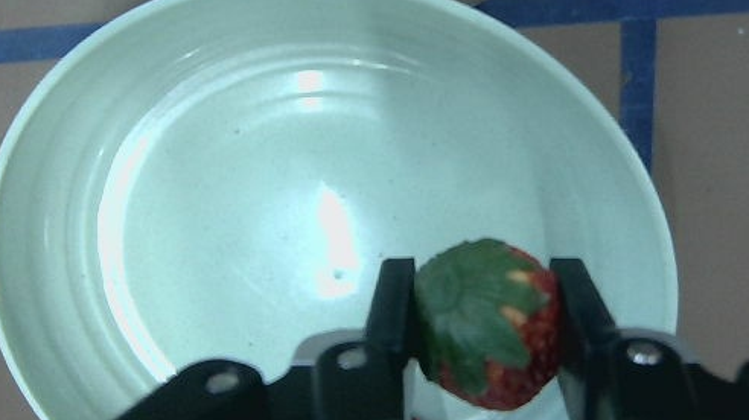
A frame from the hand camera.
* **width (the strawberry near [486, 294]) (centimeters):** 2.5
